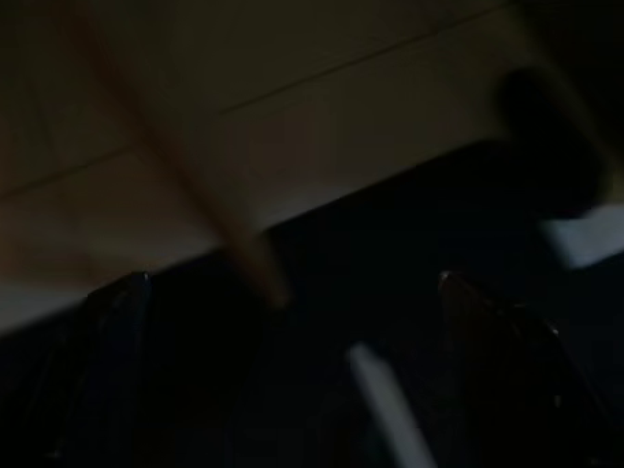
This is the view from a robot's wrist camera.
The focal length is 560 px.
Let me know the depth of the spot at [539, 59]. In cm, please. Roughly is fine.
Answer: 82 centimeters
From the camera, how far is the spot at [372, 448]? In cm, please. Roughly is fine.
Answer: 64 centimeters
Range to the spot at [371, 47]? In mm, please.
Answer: 819 millimeters
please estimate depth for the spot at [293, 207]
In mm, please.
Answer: 720 millimeters
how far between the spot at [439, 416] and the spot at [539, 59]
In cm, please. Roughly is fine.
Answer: 52 centimeters
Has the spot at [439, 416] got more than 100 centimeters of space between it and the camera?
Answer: no
